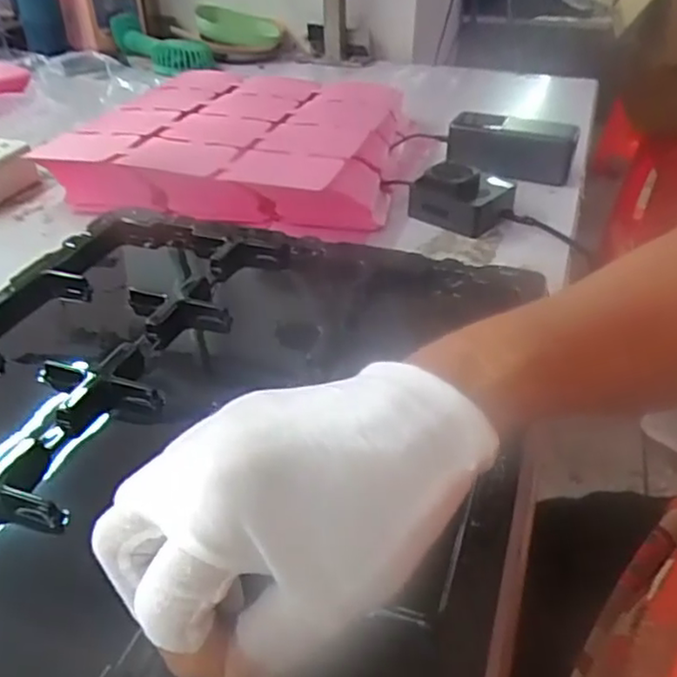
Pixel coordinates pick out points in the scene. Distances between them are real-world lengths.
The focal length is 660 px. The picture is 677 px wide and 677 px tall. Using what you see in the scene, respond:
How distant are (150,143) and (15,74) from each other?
16.25 inches

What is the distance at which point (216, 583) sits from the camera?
199mm

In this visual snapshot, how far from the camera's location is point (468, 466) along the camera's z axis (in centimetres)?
21.1

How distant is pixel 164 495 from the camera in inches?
8.51

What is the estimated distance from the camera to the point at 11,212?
0.643 m

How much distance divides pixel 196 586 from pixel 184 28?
49.29 inches

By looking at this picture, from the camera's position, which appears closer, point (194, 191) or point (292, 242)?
point (292, 242)

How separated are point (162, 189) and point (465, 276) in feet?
1.025

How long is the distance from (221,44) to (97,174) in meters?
0.583

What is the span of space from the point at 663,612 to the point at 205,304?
0.297 metres

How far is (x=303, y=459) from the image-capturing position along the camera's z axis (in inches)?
7.77

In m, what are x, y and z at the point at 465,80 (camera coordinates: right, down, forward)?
(0.198, -0.404, 1.028)

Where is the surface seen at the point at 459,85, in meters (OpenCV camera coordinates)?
(0.189, -0.396, 1.027)

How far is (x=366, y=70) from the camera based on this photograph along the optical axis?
42.11 inches

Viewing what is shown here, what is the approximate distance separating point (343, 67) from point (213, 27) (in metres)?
0.218

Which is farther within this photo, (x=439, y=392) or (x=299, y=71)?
(x=299, y=71)

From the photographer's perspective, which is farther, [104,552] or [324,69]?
[324,69]

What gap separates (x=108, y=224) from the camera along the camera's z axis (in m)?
0.493

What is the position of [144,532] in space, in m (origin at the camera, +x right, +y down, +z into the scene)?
(-0.064, 0.064, 0.215)

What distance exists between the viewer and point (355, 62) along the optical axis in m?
1.102

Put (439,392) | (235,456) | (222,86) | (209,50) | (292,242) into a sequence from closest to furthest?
(235,456) < (439,392) < (292,242) < (222,86) < (209,50)

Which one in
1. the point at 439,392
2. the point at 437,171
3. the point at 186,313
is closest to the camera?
the point at 439,392

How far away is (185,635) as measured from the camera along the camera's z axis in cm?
20.1
